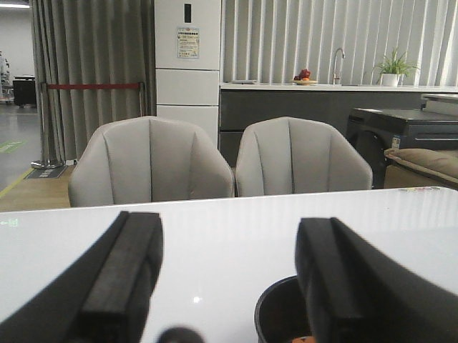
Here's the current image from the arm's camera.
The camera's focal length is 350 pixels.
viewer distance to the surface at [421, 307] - 0.069m.
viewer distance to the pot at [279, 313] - 0.421m.
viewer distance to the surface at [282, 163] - 1.253m.
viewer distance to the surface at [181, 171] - 1.150m.
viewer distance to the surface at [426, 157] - 1.725m.
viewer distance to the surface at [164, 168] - 1.155m.
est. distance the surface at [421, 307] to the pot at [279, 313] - 0.387m.
